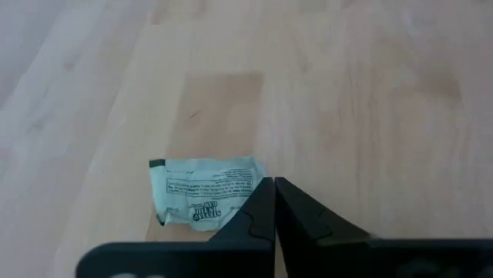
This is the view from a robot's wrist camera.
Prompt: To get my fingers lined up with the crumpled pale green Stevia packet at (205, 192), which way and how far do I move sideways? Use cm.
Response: 2.8 cm left

